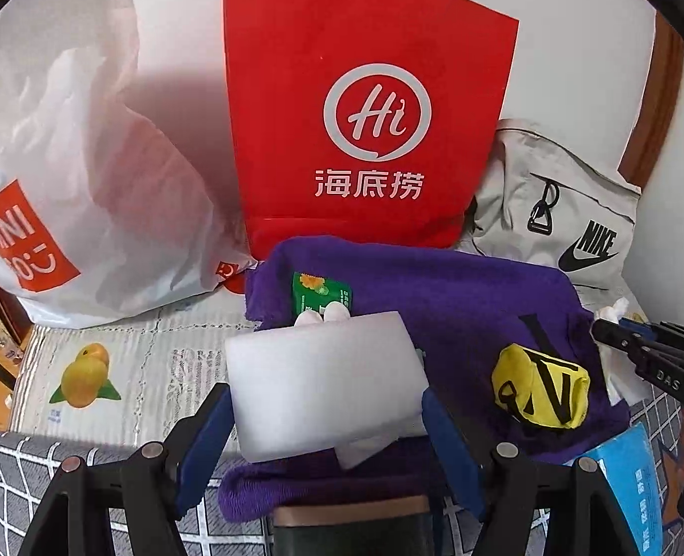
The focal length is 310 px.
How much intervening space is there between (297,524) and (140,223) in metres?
0.206

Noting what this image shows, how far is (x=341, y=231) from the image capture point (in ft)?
0.960

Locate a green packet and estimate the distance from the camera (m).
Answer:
(321, 290), 0.271 m

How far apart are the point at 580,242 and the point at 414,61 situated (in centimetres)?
28.5

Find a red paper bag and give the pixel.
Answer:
(364, 111)

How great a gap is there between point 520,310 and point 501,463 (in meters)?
0.278

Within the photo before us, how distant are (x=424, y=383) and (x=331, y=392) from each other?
39 mm

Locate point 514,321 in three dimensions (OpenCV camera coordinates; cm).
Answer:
(18.2, 4.1, 28.3)

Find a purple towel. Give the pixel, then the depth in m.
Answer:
(434, 300), 0.288 m

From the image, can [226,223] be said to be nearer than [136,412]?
No

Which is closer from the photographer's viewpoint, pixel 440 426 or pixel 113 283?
pixel 440 426

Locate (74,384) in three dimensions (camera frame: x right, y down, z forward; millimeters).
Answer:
(-238, 87, 182)

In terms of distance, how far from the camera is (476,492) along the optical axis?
0.060 meters

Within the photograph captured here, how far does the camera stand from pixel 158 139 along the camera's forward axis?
0.181m

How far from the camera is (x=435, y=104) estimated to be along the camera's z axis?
21.0 centimetres

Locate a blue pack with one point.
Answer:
[628,490]

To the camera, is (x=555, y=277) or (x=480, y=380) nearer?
(x=480, y=380)

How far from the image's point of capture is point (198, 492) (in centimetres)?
6.3

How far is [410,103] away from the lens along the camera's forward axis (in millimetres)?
208

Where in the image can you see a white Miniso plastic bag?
(59, 171)

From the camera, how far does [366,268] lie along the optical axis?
28.7 cm

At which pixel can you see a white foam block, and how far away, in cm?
(324,385), 11.2 cm

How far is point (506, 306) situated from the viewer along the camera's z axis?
0.969ft
